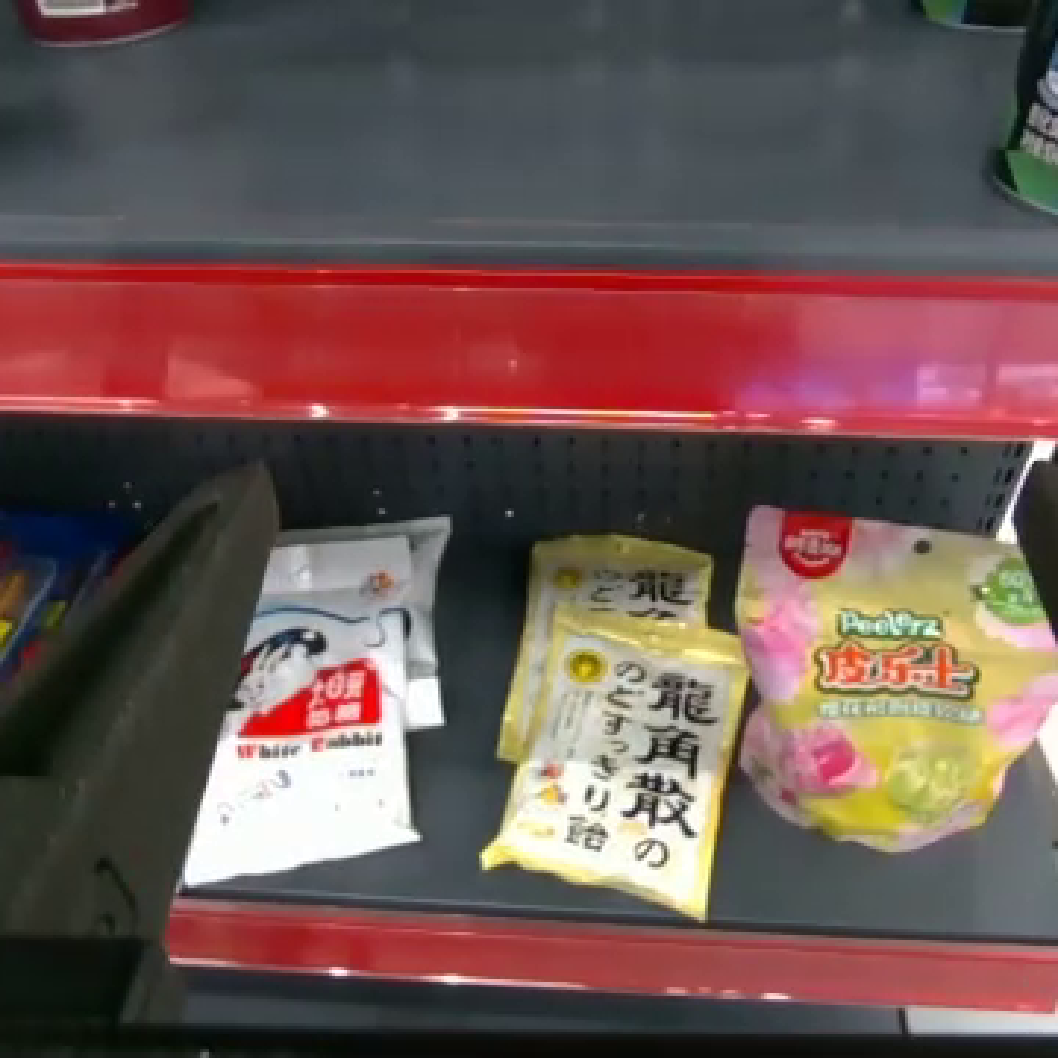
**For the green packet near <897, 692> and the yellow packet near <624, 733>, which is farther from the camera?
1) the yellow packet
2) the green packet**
1)

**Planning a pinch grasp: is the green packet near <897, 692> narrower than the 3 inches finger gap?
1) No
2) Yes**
1)

